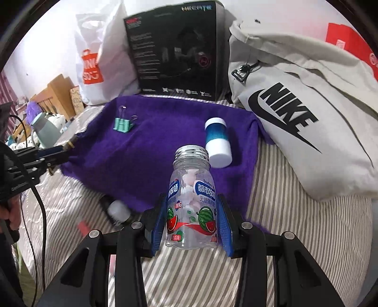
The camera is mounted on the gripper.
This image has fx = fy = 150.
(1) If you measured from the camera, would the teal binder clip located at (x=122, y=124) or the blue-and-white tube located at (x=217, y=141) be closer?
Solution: blue-and-white tube
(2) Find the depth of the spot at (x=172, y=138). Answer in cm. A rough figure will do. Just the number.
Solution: 25
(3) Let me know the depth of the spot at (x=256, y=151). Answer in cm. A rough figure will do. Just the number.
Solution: 19
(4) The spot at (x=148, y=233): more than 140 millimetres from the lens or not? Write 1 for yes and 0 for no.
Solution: 0
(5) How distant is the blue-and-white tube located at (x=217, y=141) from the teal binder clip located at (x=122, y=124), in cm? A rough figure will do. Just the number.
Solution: 20
